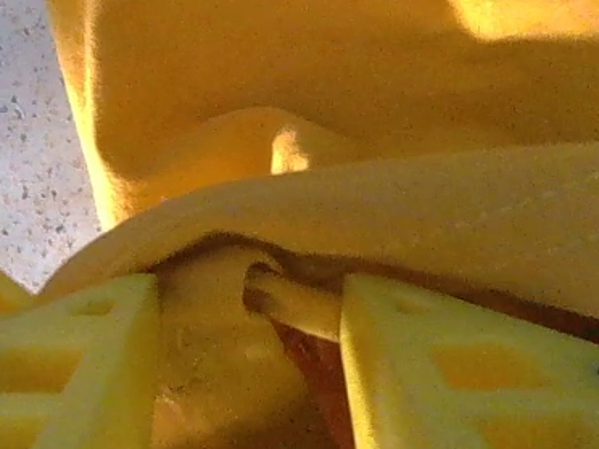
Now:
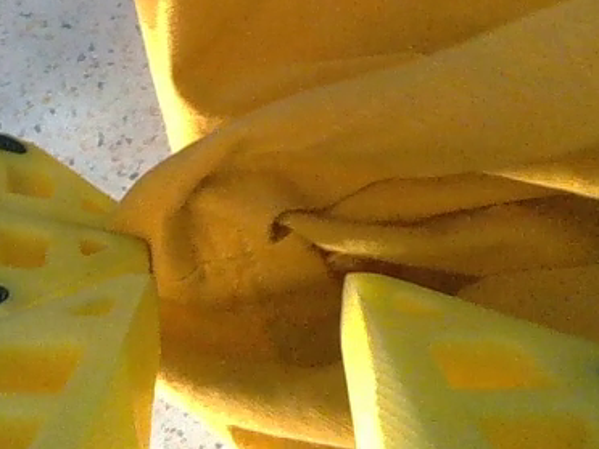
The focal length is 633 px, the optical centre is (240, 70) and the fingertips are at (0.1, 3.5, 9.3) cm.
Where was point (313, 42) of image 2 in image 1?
[236, 101]
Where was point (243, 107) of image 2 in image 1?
[167, 166]
